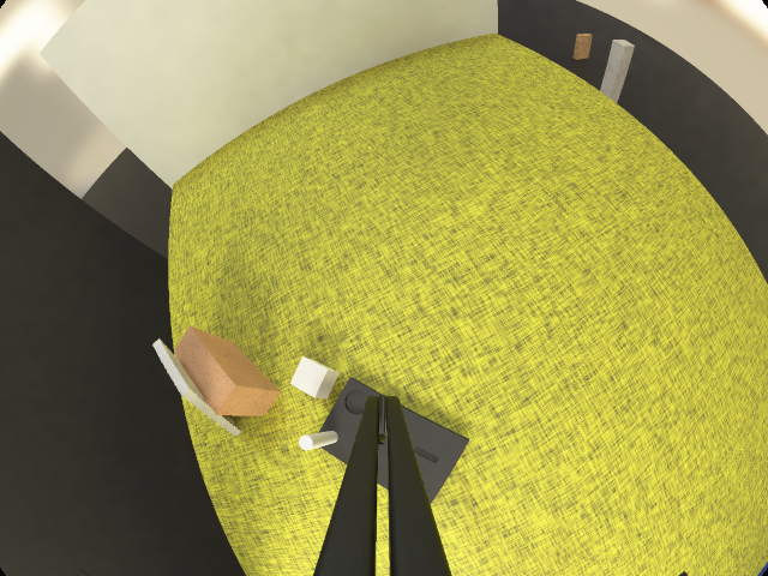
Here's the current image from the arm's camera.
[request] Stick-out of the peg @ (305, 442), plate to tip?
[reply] 0.061m
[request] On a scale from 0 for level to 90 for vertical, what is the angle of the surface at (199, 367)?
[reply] 0 deg
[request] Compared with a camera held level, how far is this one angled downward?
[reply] 65 deg
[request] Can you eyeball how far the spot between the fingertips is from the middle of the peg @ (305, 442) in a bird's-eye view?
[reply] 0.097m
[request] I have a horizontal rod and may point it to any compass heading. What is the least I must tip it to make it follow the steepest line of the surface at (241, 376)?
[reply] 90 deg
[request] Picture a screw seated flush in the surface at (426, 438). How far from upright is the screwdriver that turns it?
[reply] 0 deg
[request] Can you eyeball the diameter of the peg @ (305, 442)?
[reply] 0.014m
